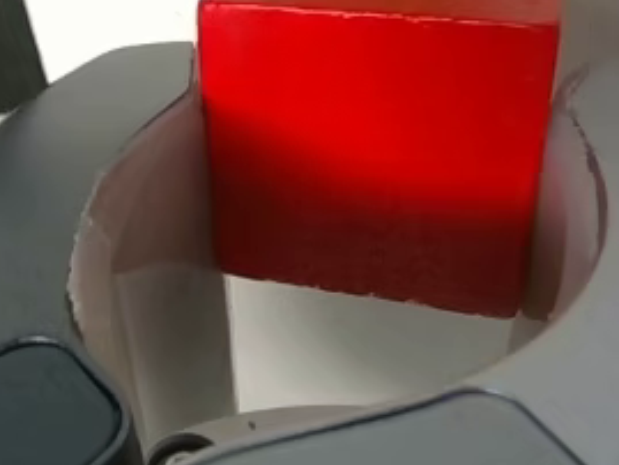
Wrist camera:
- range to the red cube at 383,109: 104 millimeters
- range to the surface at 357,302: 224 millimeters
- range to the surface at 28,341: 73 millimeters
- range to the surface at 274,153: 109 millimeters
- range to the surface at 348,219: 112 millimeters
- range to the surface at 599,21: 169 millimeters
